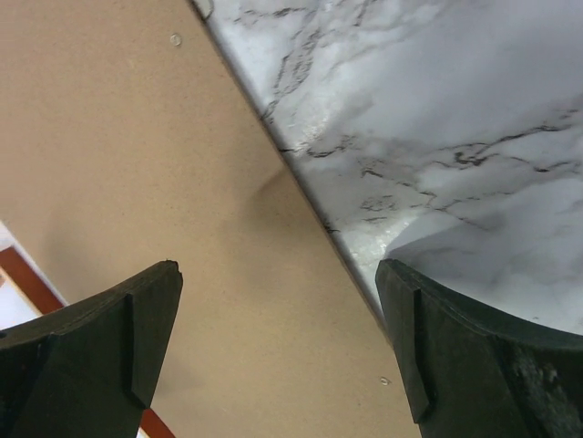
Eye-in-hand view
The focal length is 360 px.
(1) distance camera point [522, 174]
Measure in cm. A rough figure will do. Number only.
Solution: 11
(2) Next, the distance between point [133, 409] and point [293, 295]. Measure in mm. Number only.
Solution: 97
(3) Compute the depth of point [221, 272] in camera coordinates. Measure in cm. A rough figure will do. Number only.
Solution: 21
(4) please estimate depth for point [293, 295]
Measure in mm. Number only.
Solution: 187
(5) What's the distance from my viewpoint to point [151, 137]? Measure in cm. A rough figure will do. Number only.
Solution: 17
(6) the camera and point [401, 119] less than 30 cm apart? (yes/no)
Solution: Yes
